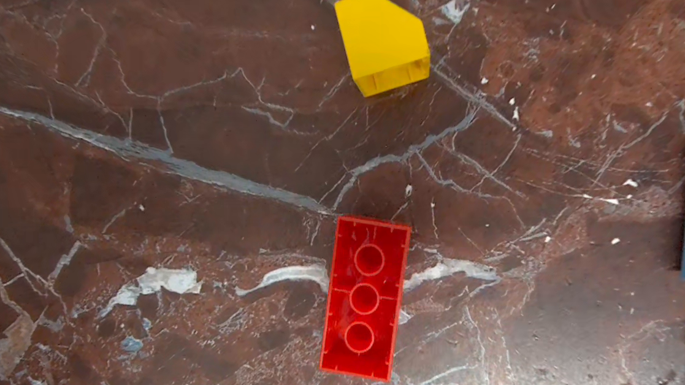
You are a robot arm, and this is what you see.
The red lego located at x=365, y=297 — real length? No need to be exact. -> In the real world, the longest dimension of the red lego located at x=365, y=297 is about 6 cm.
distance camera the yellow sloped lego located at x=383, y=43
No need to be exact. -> The camera is separated from the yellow sloped lego located at x=383, y=43 by 16 cm.
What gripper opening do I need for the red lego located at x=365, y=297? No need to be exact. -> Side to side, the width of the red lego located at x=365, y=297 is about 3 cm.
